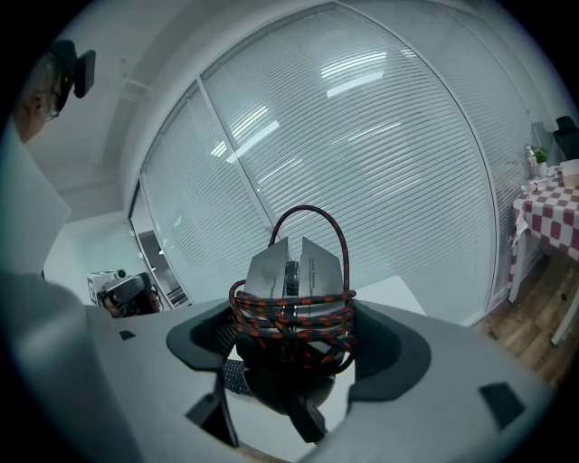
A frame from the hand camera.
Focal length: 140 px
Point (218, 150) lies at roughly 64.7 cm from the camera.
In this image, the depth of point (297, 203) is roughly 60.7 cm.
By my estimate, point (237, 261) is 75.6 cm from the camera.
Comparing point (175, 240) and point (378, 218), the smaller distance from the camera belongs to point (378, 218).
